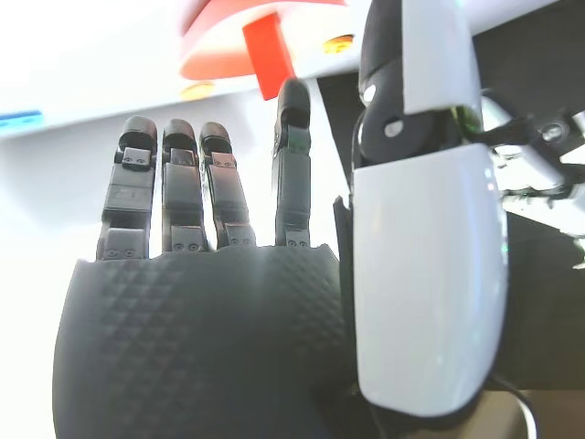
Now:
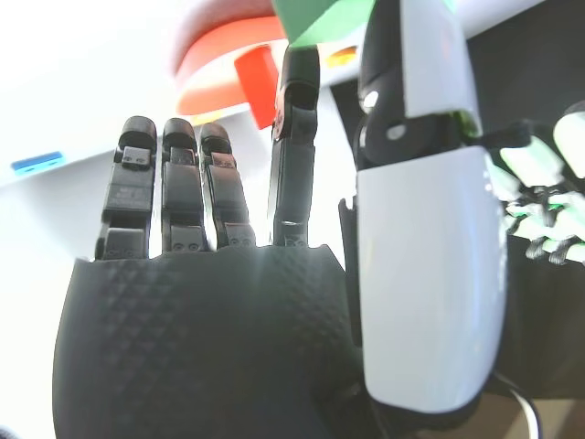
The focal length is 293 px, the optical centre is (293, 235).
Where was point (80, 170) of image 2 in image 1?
[60, 137]
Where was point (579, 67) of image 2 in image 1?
[549, 78]
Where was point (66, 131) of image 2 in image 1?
[56, 85]
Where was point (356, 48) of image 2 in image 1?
[353, 36]
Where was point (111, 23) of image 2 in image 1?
out of view
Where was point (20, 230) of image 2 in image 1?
out of view
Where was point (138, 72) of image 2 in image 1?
[147, 25]
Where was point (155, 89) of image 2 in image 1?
[159, 49]
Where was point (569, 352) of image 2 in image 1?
[528, 343]
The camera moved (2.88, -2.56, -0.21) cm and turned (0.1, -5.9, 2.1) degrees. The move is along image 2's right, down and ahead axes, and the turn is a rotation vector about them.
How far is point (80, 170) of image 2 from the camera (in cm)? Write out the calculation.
In image 1: (60, 137)
Lens distortion: too large to triangulate
Depth by eye ~ 39.9 cm
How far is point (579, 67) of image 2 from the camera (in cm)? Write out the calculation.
In image 1: (549, 78)
Lens distortion: too large to triangulate
Depth by eye ~ 53.7 cm
